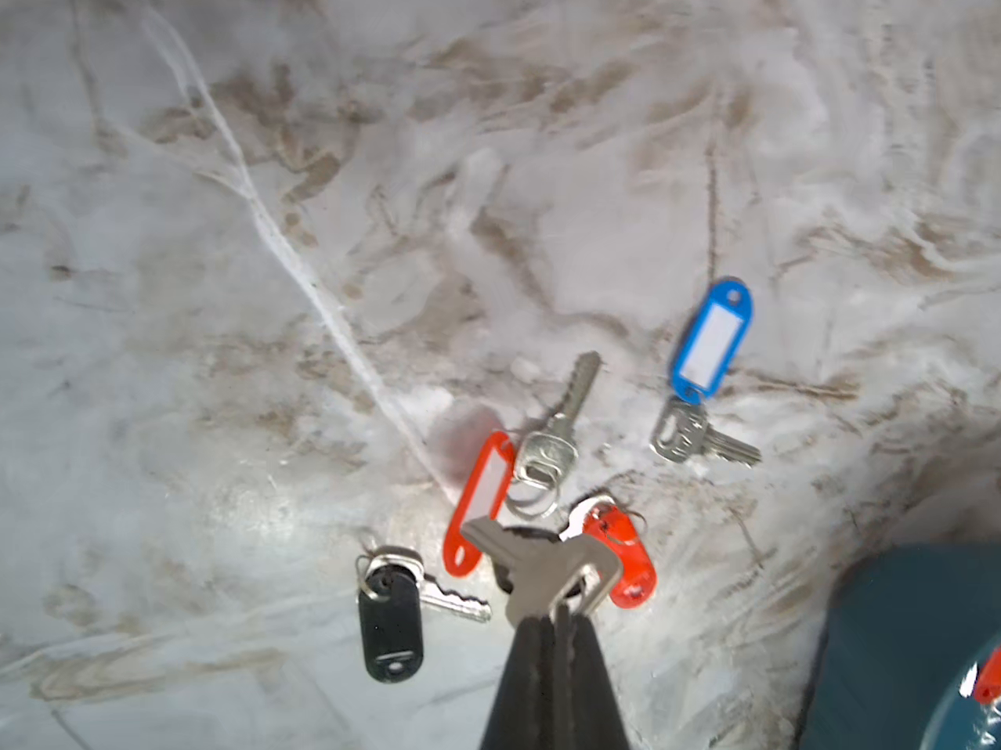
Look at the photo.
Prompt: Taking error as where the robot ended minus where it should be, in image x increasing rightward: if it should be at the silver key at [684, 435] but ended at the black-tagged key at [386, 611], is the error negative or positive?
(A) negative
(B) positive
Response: A

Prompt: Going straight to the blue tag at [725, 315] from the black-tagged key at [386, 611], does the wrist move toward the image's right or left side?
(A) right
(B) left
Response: A

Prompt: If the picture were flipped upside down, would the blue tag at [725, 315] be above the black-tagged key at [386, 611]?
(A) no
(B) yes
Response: A

